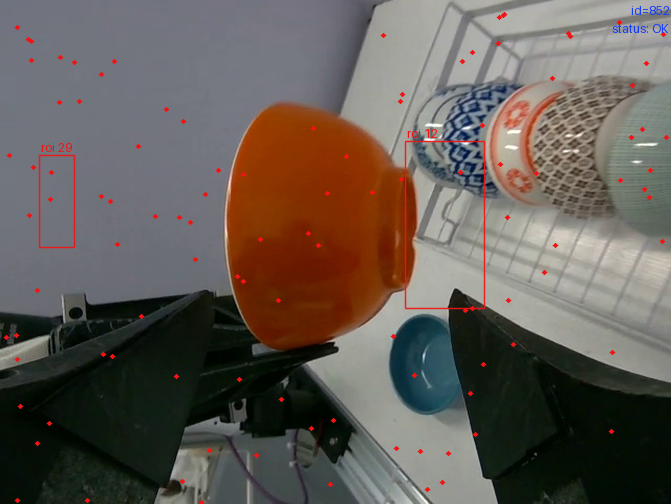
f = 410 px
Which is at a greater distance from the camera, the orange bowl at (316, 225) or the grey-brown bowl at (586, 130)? the grey-brown bowl
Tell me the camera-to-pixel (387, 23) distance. 780 mm
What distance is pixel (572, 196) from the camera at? 319 mm
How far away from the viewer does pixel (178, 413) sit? 120 mm
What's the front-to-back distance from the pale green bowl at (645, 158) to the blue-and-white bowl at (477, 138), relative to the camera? 120 mm
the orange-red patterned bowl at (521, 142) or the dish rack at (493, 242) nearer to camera the orange-red patterned bowl
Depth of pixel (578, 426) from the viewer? 66 mm
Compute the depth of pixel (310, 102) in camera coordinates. 869 mm
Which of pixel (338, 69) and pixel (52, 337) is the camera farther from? pixel (338, 69)
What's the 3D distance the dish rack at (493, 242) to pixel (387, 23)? 515 mm
